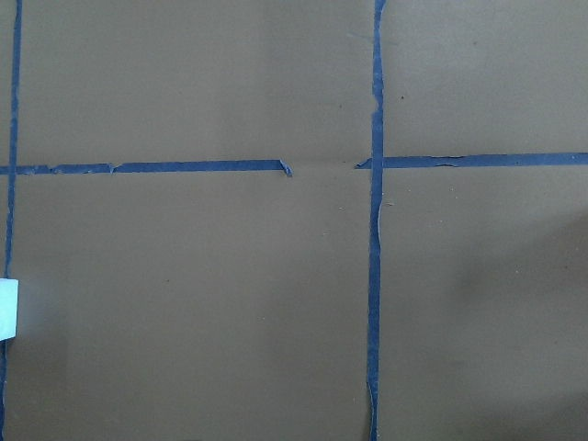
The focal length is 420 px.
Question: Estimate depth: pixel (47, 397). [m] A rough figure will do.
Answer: 0.44 m

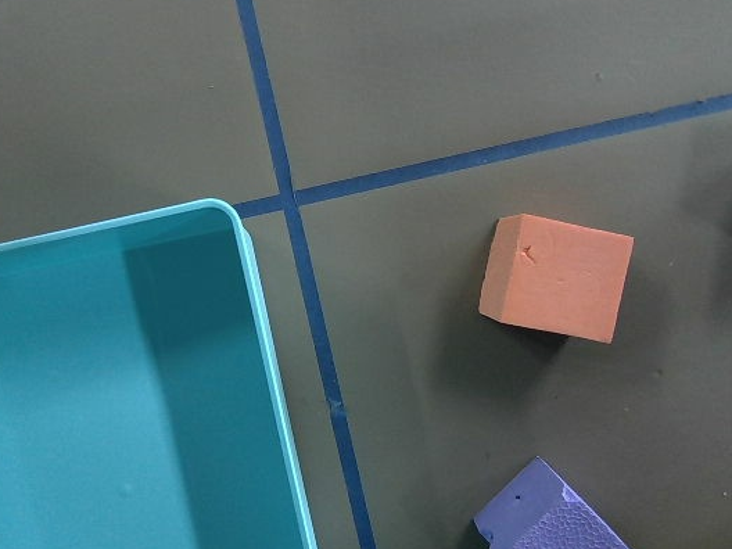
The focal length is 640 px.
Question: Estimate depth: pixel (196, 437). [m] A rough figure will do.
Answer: 0.41 m

